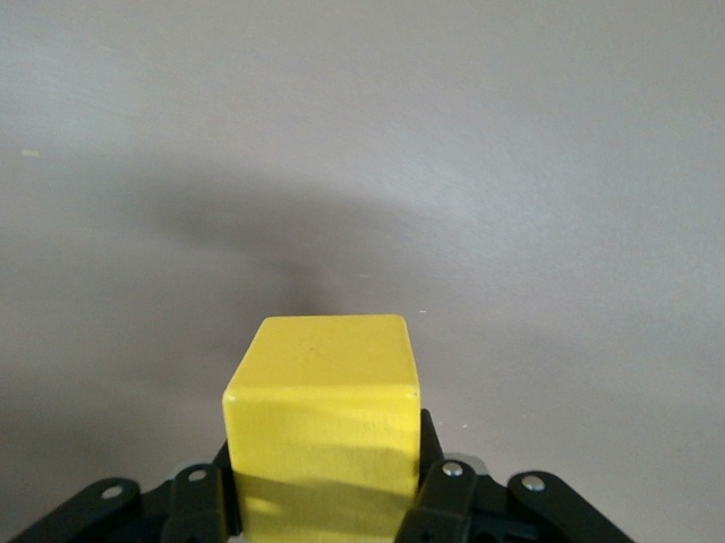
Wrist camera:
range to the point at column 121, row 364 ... 10.9in
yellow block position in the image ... column 323, row 420
